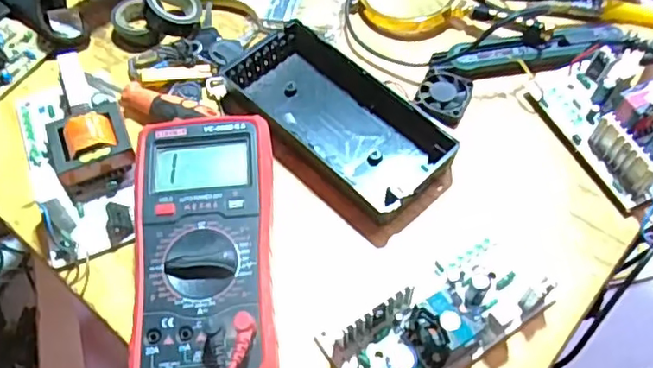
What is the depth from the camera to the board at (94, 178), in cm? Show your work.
Edges: (61, 54), (101, 253)
Actual span across the view ~ 15.1 cm
Span in pixels = sqrt((101 - 61)**2 + (253 - 54)**2) = 203 px
Focal length ~ 600 px
Distance = focal length * actual span / span in pixels = 600 * 15.1 / 203 = 44.6 cm
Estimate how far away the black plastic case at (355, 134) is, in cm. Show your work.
Edges: (255, 45), (426, 186)
Actual span across the view ~ 17.2 cm
Span in pixels = sqrt((426 - 255)**2 + (186 - 45)**2) = 222 px
Distance = focal length * actual span / span in pixels = 600 * 17.2 / 222 = 46.5 cm
